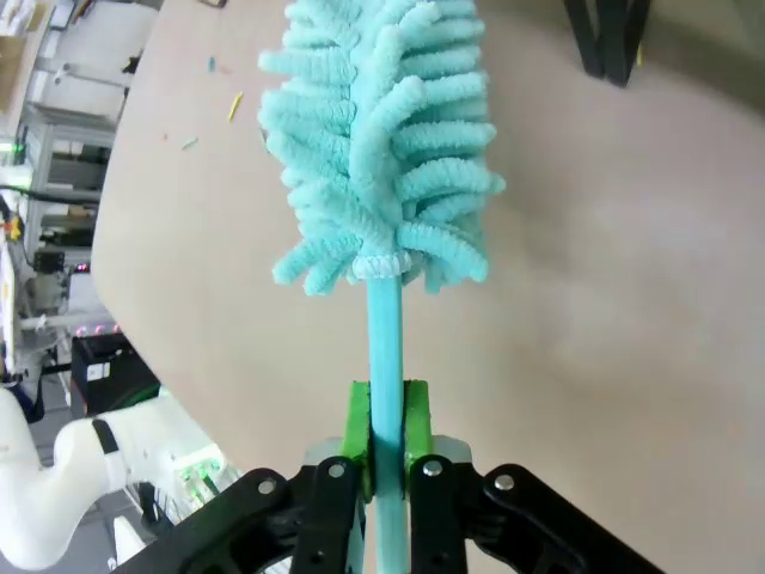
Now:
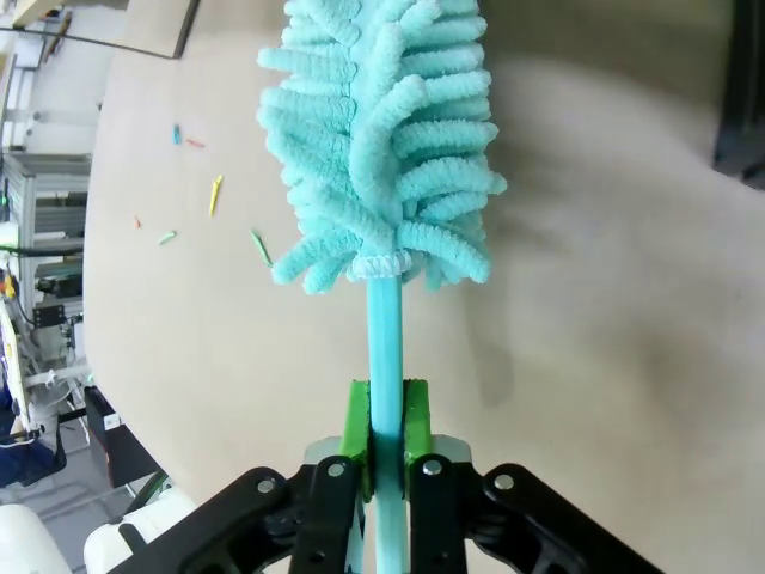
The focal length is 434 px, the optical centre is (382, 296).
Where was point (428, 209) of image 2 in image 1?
moved
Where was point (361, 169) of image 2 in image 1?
moved
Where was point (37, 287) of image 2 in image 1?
[40, 237]
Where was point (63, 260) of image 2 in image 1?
[69, 212]
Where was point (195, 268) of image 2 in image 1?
[210, 167]
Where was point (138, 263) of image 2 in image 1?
[159, 170]
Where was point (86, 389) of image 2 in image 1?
[74, 339]
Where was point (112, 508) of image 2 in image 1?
hidden
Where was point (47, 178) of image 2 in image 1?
[66, 128]
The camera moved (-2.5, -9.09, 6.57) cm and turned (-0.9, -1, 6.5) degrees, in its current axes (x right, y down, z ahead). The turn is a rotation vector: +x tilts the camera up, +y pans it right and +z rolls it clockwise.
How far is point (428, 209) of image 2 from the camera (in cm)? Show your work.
Match in image 1: it moved, so can't triangulate
Estimated depth ≈ 11.0 cm
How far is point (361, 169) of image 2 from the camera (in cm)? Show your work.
Match in image 1: it moved, so can't triangulate
Estimated depth ≈ 9.8 cm
